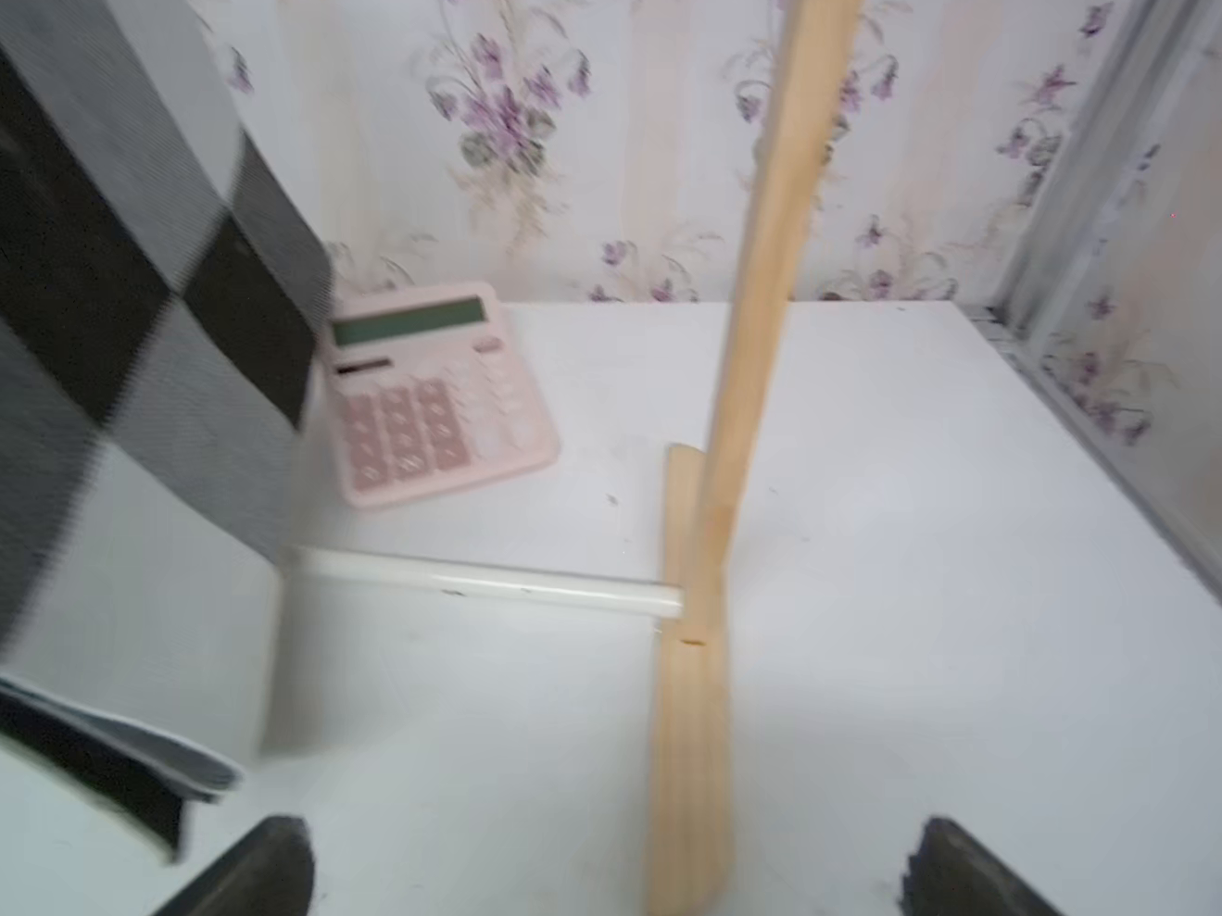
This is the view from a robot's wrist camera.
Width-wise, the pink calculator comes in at 12.1 centimetres.
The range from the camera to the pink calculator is 36.4 centimetres.
